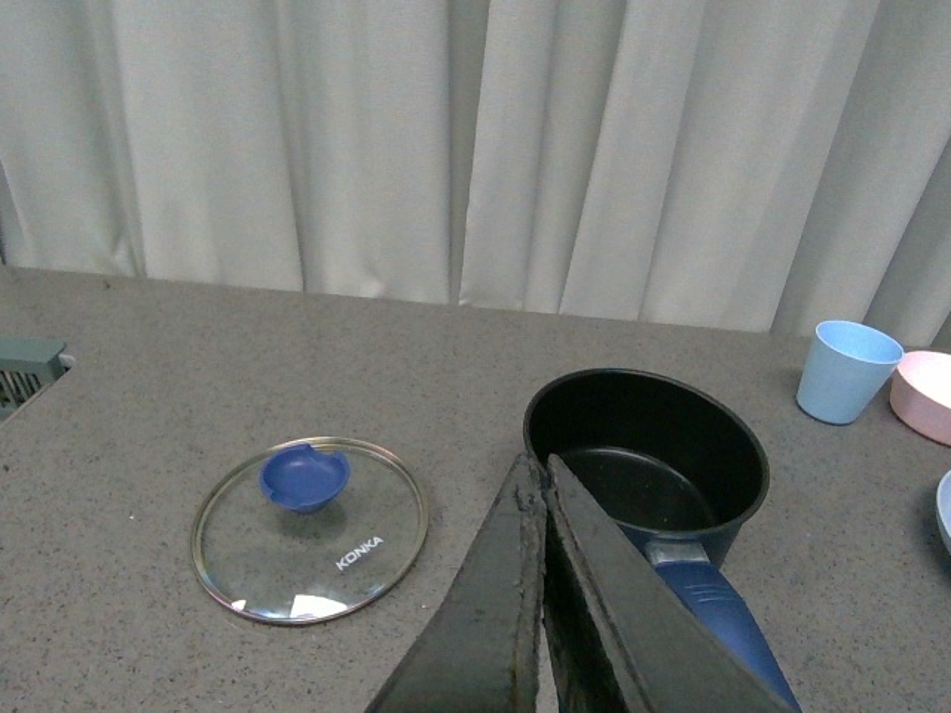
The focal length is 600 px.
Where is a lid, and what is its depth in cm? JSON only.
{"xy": [308, 556], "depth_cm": 41.4}
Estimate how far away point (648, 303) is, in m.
0.732
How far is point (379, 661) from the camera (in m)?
0.356
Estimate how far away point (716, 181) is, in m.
0.633
